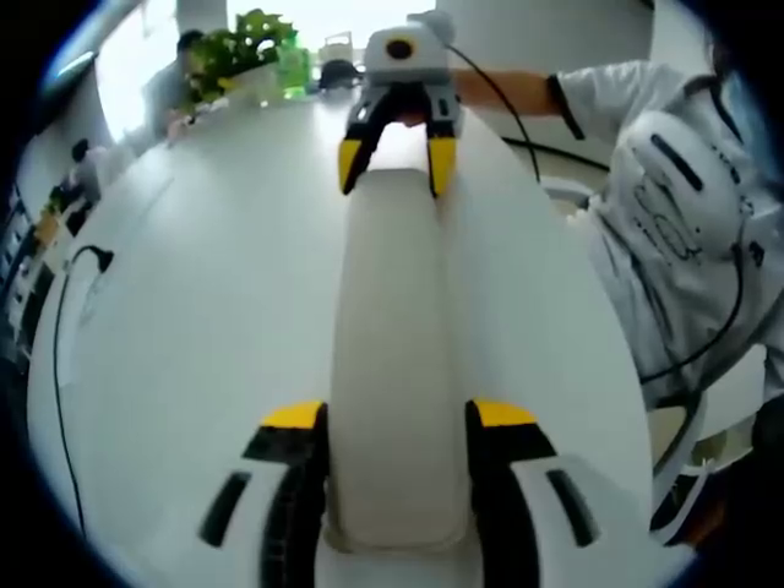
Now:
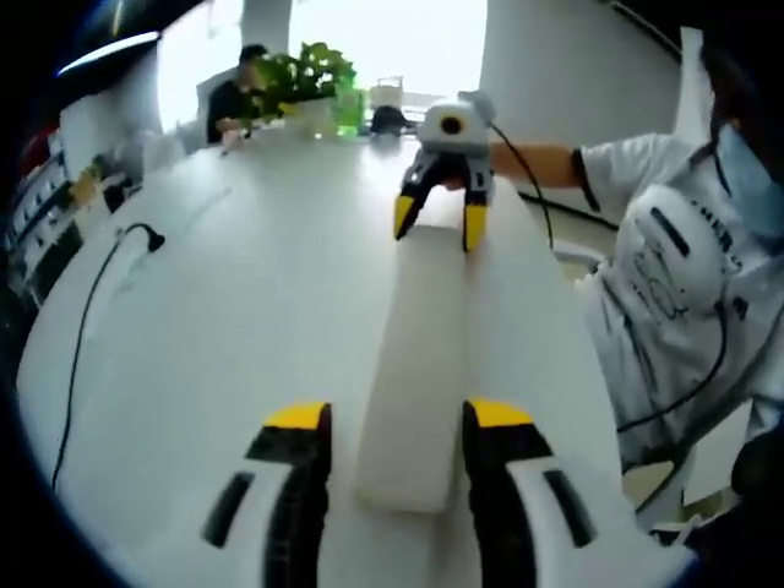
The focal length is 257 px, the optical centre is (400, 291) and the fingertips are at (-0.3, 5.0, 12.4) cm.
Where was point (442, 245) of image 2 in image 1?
[404, 190]
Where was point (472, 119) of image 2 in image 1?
[425, 40]
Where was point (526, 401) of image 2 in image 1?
[532, 373]
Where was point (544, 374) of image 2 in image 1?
[554, 335]
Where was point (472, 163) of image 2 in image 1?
[431, 90]
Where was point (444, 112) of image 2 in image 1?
[389, 36]
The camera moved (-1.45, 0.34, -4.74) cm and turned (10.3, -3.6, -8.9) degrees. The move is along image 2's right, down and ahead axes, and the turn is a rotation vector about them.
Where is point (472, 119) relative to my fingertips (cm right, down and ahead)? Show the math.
In image 1: (425, 40)
Lens distortion: too large to triangulate
Estimated depth ≈ 22.3 cm
Right of the camera ≈ 7.7 cm
Down from the camera ≈ -18.5 cm
From the fingertips = (right, down, depth) − fingertips = (7.7, -18.5, 22.3) − (-0.3, 5.0, 12.4) = (8.0, -23.5, 9.9) cm
Would closing now pinch that exact spot? no
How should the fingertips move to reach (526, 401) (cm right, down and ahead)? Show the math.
In image 1: (532, 373)
Lens distortion: noticeable, but triangulation still works here
With the camera's turn undone = (532, 373) rotated by (-10.3, 3.6, 8.9) degrees = (546, 456)
Shift in y = 456 − 401 = 55 px
Pixels from centre = 456 − 291 = 165 px
Depth = (focal length × move down − pixels from centre × move ahead) ÷ shift = (257 × 0.34 − 165 × (-4.74)) ÷ 55 = (87.38 − (-782.1)) ÷ 55 = 869.48 ÷ 55 = 15.8 cm
Right of the camera ≈ 9.1 cm
Down from the camera ≈ 8.0 cm
From the fingertips = (right, down, depth) − fingertips = (9.1, 8.0, 15.8) − (-0.3, 5.0, 12.4) = (9.4, 3.0, 3.4) cm
Would closing now pinch that exact spot? no
